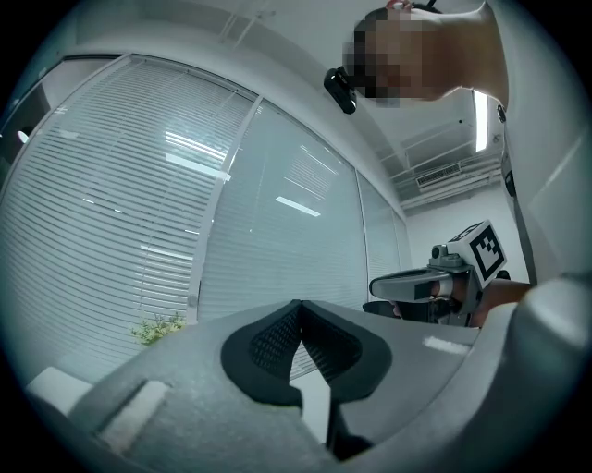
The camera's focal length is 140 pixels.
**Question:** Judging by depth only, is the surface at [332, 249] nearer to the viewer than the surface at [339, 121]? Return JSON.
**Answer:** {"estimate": true}

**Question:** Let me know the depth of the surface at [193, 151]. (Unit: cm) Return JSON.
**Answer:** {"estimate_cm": 44.2}

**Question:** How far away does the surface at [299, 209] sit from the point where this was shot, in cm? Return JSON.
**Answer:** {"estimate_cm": 72.1}

